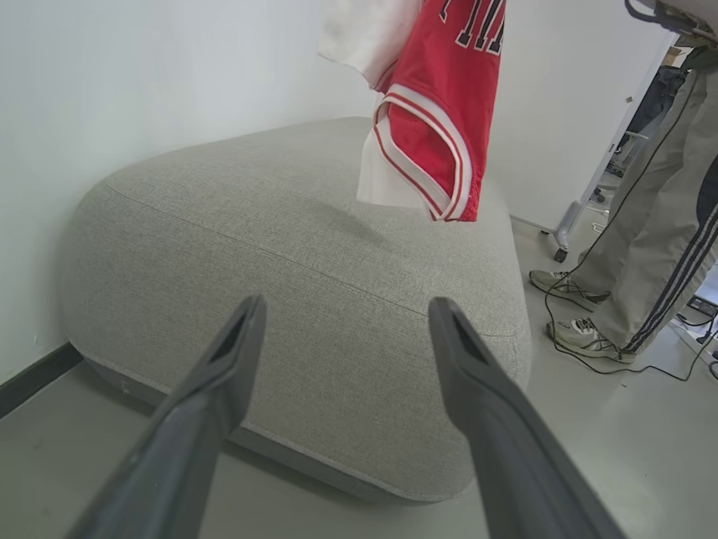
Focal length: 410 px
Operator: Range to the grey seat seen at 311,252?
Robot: Depth: 17.0 in.
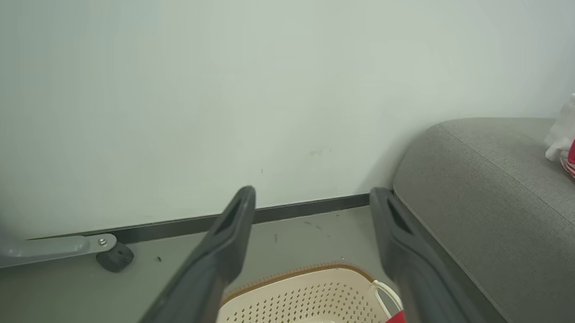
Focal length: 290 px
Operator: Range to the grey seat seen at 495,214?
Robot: Depth: 20.0 in.
